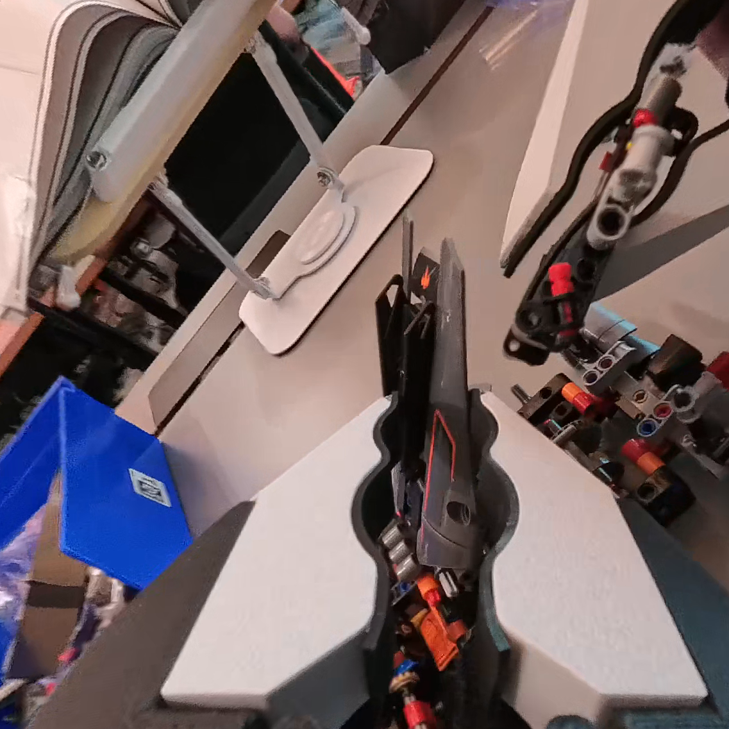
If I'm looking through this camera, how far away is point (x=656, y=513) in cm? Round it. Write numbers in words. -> seventeen centimetres
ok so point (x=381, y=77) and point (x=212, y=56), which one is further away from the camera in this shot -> point (x=381, y=77)
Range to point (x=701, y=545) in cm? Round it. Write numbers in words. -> sixteen centimetres
